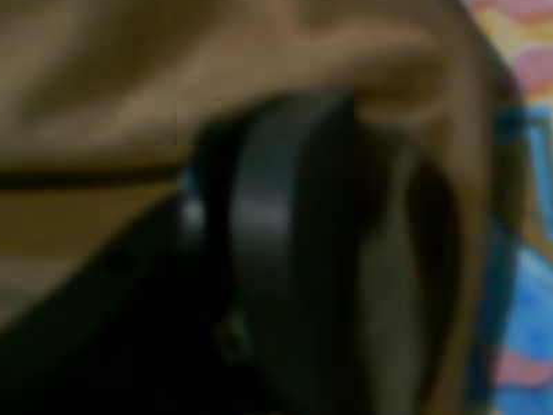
Q: If you measured from the camera, would point (18, 179) or point (465, 303) be closer? Return JSON.
A: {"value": "point (465, 303)"}
Q: Of the two, point (101, 177) and point (119, 278), which one is farther back? Return JSON.
A: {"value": "point (101, 177)"}
Q: Let me know the depth of point (50, 82). Give it in centimetres. Return JSON.
A: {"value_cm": 13.1}
Q: From the camera, how far is point (119, 83)? Give it in centimetres. Return JSON.
A: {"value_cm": 13.0}
Q: Point (284, 332) is how far from the camera? Give it in centimetres. Return JSON.
A: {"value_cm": 8.8}
